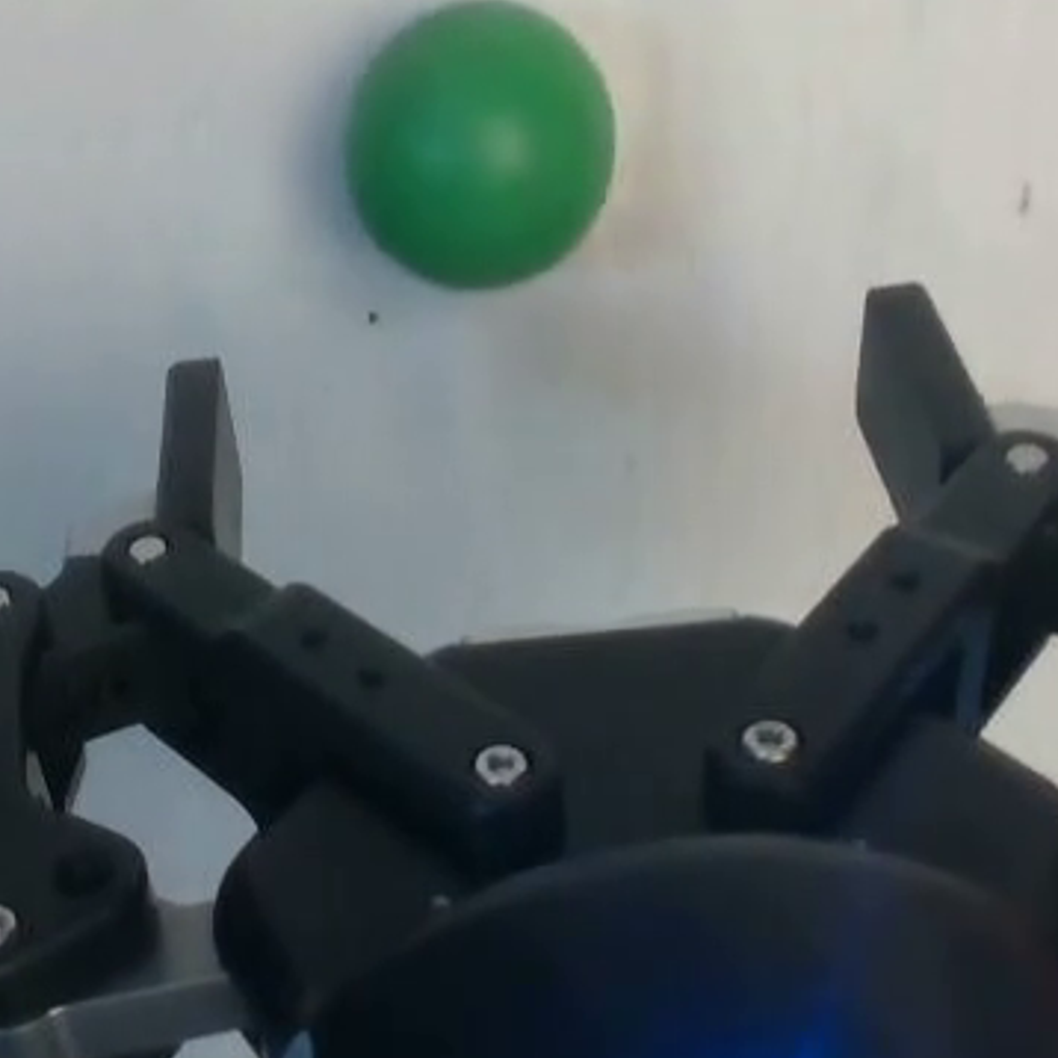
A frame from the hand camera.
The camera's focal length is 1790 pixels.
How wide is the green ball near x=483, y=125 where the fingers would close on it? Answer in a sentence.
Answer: In reality, the green ball near x=483, y=125 is 4.1 cm wide.
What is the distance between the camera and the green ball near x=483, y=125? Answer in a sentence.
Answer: The depth of the green ball near x=483, y=125 is 26.7 cm.
